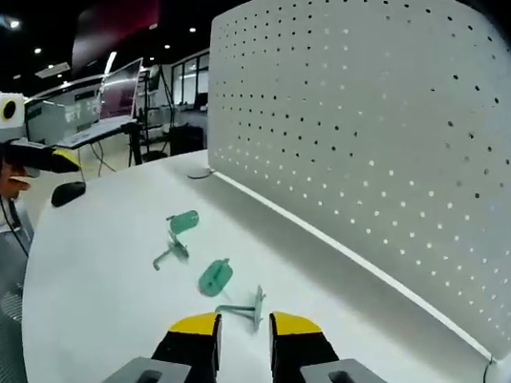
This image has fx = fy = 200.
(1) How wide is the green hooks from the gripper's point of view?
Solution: 2.7 cm
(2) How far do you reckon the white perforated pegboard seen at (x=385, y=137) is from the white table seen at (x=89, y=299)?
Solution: 36.0 cm
